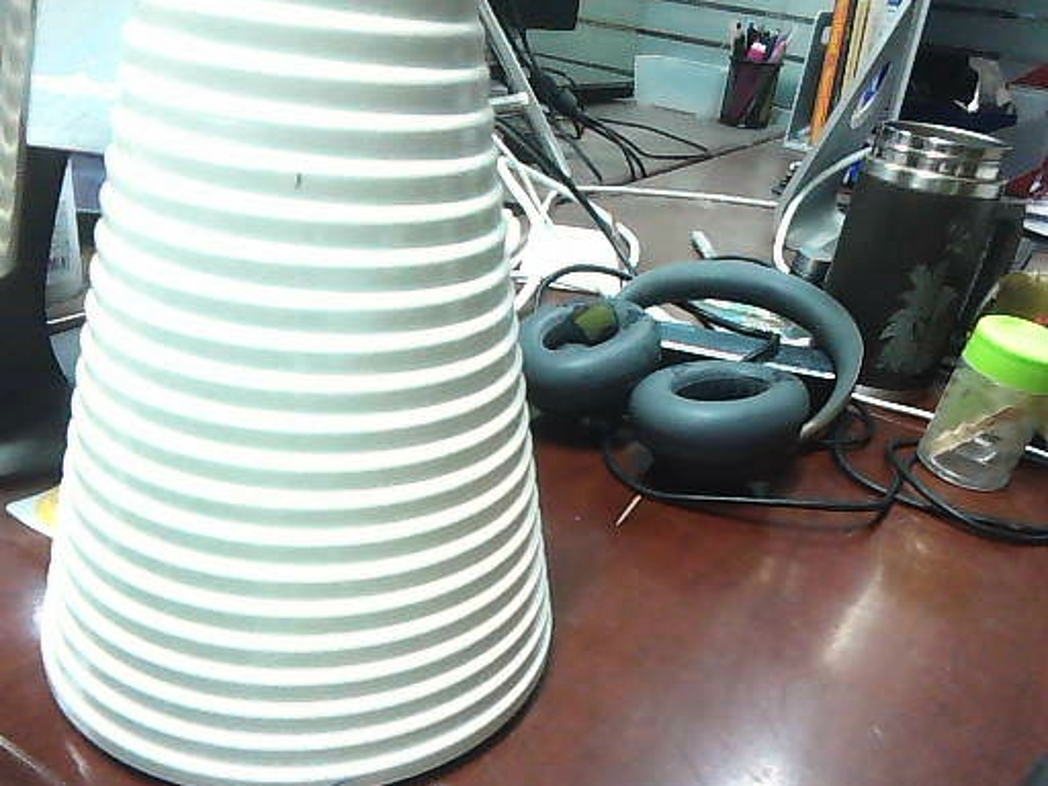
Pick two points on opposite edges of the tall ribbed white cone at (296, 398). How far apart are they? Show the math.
Real span ≈ 12.3 cm
Edge pixels: (74, 398), (525, 398)
Apparent span = 525 - 74 = 451 px
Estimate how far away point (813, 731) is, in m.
0.31
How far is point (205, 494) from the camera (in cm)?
23.4
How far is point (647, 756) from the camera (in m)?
0.30
